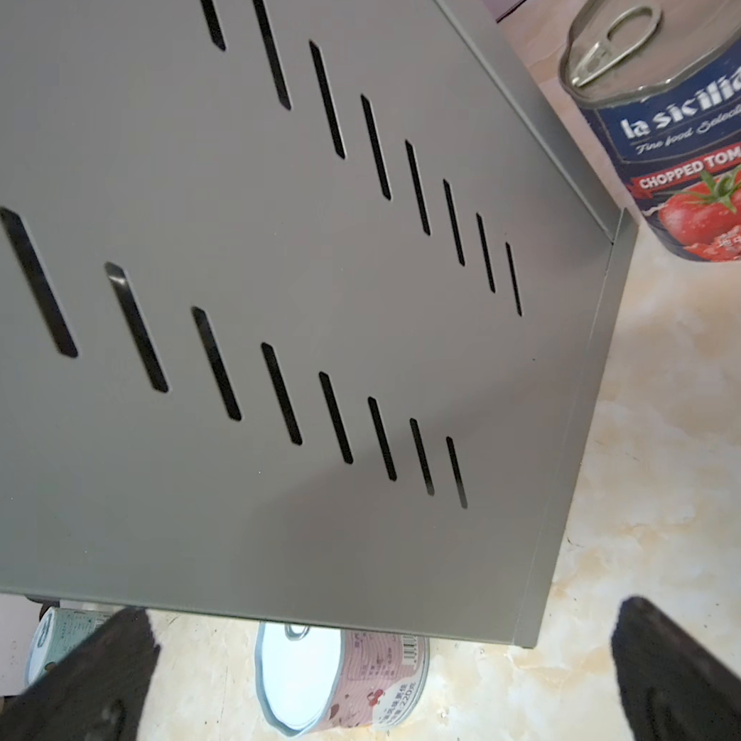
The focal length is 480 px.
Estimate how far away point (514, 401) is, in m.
0.200
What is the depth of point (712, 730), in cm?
6.9
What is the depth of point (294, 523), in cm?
13.7
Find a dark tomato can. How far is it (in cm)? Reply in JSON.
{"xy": [692, 72], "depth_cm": 15.1}
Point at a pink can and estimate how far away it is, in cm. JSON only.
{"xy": [332, 679], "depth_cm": 22.0}
